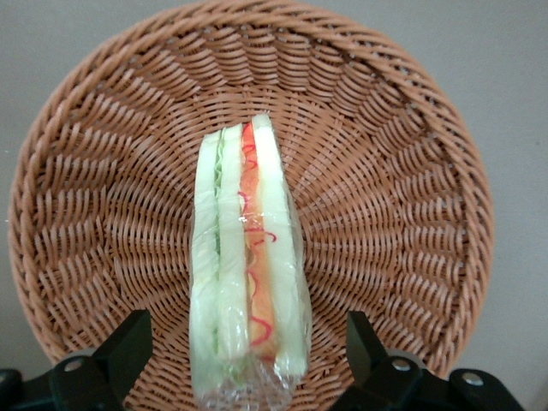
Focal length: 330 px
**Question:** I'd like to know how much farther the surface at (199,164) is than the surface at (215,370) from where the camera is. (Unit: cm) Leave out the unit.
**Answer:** 6.6

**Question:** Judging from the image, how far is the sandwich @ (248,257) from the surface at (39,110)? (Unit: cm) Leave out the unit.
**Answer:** 20.2

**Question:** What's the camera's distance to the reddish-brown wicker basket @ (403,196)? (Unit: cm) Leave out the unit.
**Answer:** 23.3

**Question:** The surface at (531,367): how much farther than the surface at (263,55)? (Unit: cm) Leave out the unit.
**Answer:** 7.3

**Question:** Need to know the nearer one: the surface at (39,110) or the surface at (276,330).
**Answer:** surface at (276,330)

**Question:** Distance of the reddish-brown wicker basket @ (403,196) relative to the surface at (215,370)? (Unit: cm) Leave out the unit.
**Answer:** 16.9

